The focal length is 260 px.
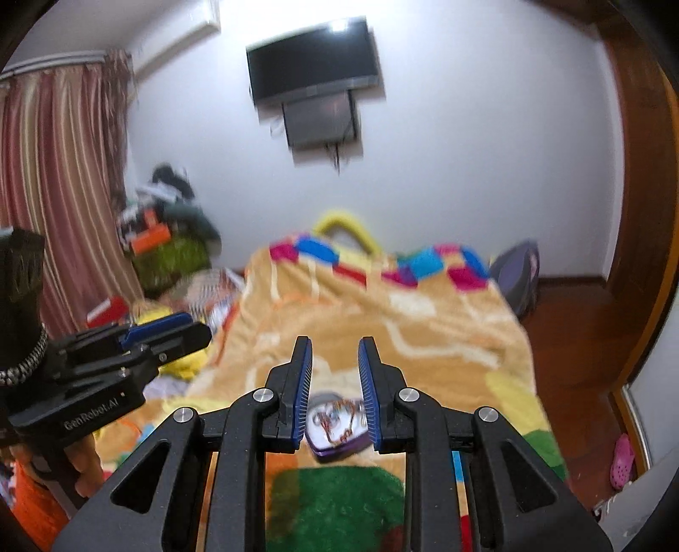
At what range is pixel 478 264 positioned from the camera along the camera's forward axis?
2.350 feet

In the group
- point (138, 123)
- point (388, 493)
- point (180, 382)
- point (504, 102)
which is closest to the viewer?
point (388, 493)

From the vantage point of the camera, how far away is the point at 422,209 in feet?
4.589

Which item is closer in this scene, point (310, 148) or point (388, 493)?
point (388, 493)

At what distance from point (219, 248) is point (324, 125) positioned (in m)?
1.177

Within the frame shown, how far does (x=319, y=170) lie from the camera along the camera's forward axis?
4.683 ft

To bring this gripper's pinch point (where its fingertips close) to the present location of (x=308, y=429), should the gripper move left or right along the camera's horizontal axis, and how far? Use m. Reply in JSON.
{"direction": "left", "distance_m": 0.029}

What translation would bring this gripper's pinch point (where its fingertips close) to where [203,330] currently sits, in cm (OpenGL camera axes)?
(-8.3, 0.5, -2.4)

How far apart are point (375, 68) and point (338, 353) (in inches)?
54.13

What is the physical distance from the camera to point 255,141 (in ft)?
4.630

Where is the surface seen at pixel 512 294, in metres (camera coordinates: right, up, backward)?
(0.953, -0.068, -1.140)

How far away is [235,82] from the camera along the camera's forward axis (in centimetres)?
122.8

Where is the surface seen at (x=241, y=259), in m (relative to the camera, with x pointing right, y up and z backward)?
(-0.658, 0.161, -1.851)

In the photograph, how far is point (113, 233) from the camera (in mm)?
1402

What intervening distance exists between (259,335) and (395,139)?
122.0 cm

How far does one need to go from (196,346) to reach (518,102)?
1.726 metres

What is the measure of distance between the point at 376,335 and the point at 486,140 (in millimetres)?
1341

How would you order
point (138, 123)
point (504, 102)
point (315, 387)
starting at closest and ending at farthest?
point (315, 387), point (504, 102), point (138, 123)

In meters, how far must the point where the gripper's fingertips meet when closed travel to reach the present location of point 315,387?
0.287

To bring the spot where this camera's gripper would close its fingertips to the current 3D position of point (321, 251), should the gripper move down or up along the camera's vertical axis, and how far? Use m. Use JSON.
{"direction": "up", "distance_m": 0.131}

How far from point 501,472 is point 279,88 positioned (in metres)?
1.623

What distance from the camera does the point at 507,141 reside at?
1.062 meters

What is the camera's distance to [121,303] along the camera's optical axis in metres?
1.035

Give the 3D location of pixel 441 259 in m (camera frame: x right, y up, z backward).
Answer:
(0.342, 0.069, -0.763)

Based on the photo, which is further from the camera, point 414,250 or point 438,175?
point 414,250

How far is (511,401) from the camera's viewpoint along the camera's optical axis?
27.9 centimetres

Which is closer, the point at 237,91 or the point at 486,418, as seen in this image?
the point at 486,418
